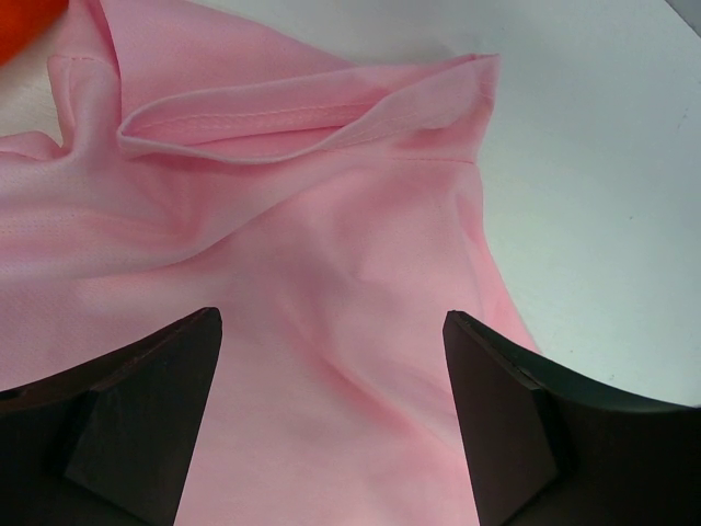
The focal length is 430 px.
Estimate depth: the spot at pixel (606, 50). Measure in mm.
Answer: The spot at pixel (606, 50) sits about 232 mm away.
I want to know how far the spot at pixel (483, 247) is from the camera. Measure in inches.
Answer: Its depth is about 9.1 in.
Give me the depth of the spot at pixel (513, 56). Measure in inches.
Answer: The depth is 8.3 in.
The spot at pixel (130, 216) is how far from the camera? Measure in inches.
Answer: That's 6.1 in.
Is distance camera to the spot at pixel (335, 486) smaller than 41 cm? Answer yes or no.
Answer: Yes.
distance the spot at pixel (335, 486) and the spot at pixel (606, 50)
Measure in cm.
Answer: Somewhere around 28.0 cm.
